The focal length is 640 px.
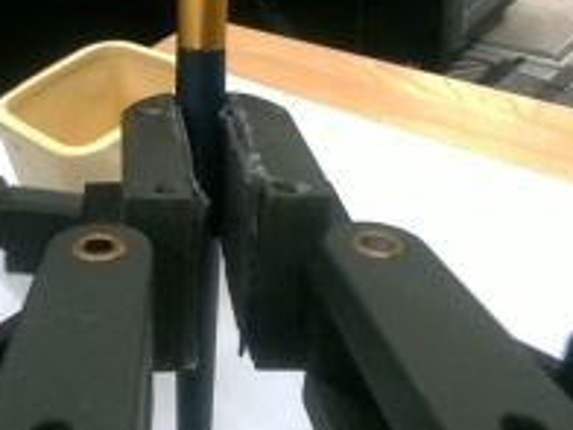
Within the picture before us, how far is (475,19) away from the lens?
1.790 meters

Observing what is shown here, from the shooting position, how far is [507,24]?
2.009 meters

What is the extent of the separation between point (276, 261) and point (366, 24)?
151.9 cm

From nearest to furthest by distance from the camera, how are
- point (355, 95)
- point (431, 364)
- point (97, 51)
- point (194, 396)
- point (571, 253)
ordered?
point (431, 364) < point (194, 396) < point (97, 51) < point (571, 253) < point (355, 95)

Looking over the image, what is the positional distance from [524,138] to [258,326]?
0.397 metres

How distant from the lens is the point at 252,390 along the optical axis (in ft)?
0.950

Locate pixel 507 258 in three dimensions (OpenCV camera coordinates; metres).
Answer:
(0.104, 0.020, 0.340)

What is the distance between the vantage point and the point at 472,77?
180.6cm

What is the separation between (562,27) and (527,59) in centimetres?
20.7

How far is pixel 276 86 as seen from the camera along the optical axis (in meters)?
0.523

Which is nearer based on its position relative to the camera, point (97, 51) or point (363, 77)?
point (97, 51)

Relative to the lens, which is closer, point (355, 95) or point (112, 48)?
point (112, 48)

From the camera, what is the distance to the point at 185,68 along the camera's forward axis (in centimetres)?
8.6

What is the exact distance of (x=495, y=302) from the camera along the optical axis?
1.048 feet

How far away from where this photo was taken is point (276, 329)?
82 mm

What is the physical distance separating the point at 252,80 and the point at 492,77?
4.621 feet

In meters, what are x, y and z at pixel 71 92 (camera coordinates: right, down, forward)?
(-0.110, -0.063, 0.310)

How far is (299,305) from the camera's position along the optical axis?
8.2 centimetres

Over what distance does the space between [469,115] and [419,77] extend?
61 millimetres

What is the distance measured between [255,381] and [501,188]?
0.590 ft

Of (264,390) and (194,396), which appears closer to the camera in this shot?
(194,396)

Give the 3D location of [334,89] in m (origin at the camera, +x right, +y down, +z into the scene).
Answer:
(0.035, -0.099, 0.509)

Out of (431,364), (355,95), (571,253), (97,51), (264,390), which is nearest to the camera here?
(431,364)
